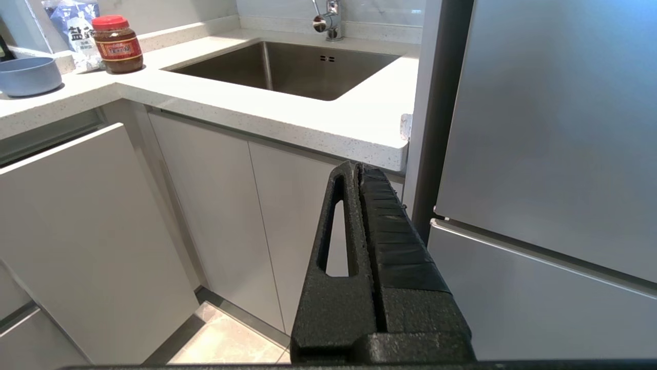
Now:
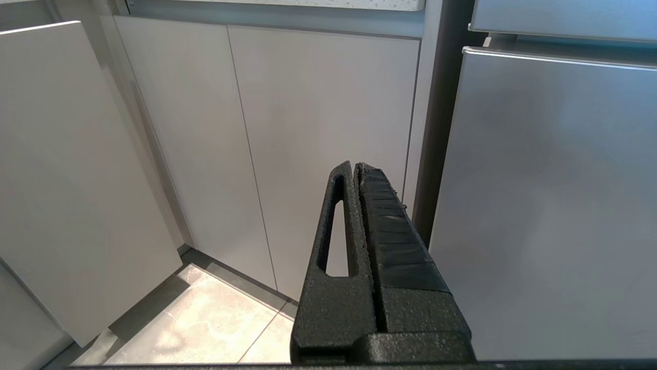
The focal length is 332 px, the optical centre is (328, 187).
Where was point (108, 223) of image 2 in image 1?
[139, 280]
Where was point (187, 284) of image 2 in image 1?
[202, 322]
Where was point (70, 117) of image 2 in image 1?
[112, 200]
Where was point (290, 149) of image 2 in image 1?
[299, 233]
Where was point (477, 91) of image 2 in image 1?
[440, 249]
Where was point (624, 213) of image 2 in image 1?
[542, 340]
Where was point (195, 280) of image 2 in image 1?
[210, 317]
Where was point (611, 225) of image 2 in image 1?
[535, 346]
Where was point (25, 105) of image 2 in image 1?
[79, 198]
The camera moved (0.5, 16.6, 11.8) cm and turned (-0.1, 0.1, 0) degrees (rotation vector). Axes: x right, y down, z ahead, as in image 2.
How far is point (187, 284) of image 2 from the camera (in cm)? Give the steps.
Same point in image 1: (202, 322)
Lens distortion: small
With the camera's turn undone = (202, 322) rotated by (0.1, -0.1, 0) degrees = (201, 321)
Disparity in y = 321 - 284 = 37 px
Pixels from centre = 321 - 187 = 134 px
Depth = (focal length * move down - pixels from centre * move ahead) / disparity = (332 * 16.6 - 134 * 11.8) / 37 = (5511.2 - 1581.2) / 37 = 3930 / 37 = 106.2 cm
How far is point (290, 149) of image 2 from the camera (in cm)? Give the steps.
Same point in image 1: (299, 233)
Lens distortion: small
With the camera's turn undone = (299, 233) rotated by (0.1, -0.1, 0) degrees = (298, 232)
Disparity in y = 232 - 149 = 83 px
Pixels from centre = 232 - 187 = 45 px
Depth = (focal length * move down - pixels from centre * move ahead) / disparity = (332 * 16.6 - 45 * 11.8) / 83 = (5511.2 - 531) / 83 = 4980.2 / 83 = 60.0 cm
